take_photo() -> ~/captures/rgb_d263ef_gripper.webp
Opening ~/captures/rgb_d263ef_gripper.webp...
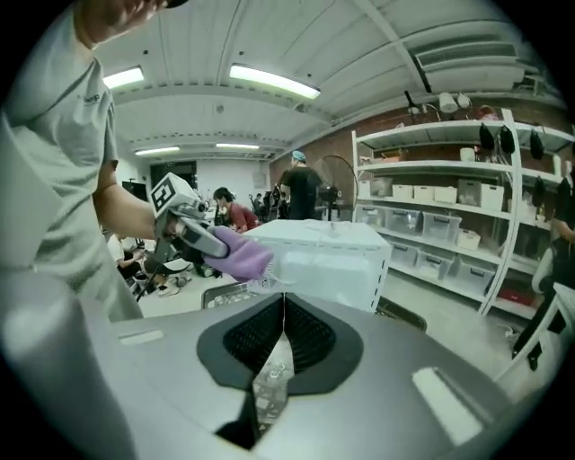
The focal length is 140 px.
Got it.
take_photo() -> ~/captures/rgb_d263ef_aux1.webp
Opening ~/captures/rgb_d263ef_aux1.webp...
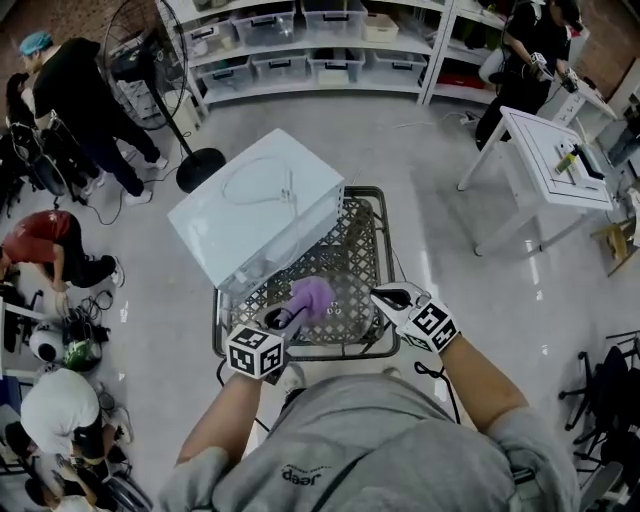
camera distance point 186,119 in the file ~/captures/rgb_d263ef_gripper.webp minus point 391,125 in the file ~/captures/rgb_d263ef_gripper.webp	0.54 m
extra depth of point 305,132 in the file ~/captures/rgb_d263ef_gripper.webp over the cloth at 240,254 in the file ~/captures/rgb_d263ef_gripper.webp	3.25 m
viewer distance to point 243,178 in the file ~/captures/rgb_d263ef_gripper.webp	4.83 m
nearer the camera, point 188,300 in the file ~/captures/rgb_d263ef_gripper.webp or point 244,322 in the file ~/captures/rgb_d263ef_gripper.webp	point 244,322 in the file ~/captures/rgb_d263ef_gripper.webp
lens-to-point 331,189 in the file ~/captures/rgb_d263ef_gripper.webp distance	1.35 m
